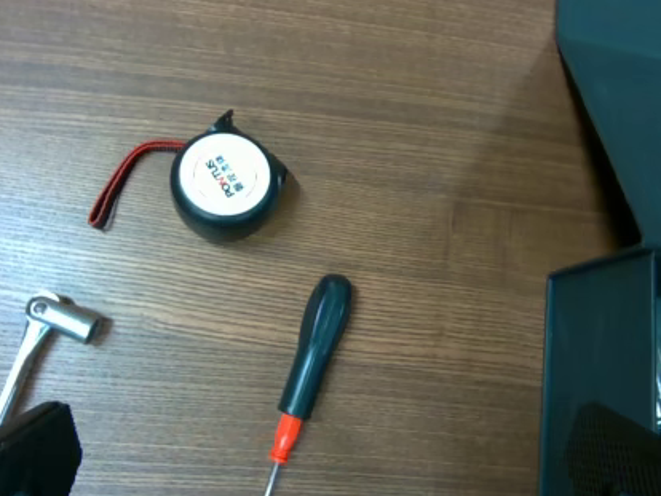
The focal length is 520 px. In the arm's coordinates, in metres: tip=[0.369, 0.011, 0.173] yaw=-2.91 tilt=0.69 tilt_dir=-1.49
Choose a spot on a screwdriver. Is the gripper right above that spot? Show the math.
Screwdriver: at (328, 311)
Going straight down, the gripper lands at: (282, 385)
Error right in the image: about 0.022 m
Error up in the image: about 0.038 m
Image right, in the arm's axes = (cos(yaw), sin(yaw)) = (cos(-2.91), sin(-2.91)) = (-0.973, -0.230)
Image up, in the arm's axes = (-sin(yaw), cos(yaw)) = (0.230, -0.973)
Move = error right * image right + error up * image up = 0.022 * (-0.973, -0.230) + 0.038 * (0.230, -0.973) = (-0.013, -0.042) m
Goal = tip + move = (0.369, 0.011) + (-0.013, -0.042) = (0.356, -0.031) m
Distance to move = sqrt((-0.013)^2 + (-0.042)^2) = 0.044 m
Lined up (within 0.02 m)? 0.044 >= 0.02, so no
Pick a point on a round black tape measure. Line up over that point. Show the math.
Round black tape measure: at (227, 176)
Going straight down, the gripper lands at: (282, 385)
Error right in the image: about -0.030 m
Error up in the image: about 0.102 m
Image right, in the arm's axes = (cos(yaw), sin(yaw)) = (cos(-2.91), sin(-2.91)) = (-0.973, -0.230)
Image up, in the arm's axes = (-sin(yaw), cos(yaw)) = (0.230, -0.973)
Move = error right * image right + error up * image up = -0.030 * (-0.973, -0.230) + 0.102 * (0.230, -0.973) = (0.053, -0.092) m
Goal = tip + move = (0.369, 0.011) + (0.053, -0.092) = (0.422, -0.081) m
Distance to move = sqrt(0.053^2 + (-0.092)^2) = 0.106 m
Lined up before the move (within 0.02 m)? 0.106 >= 0.02, so no
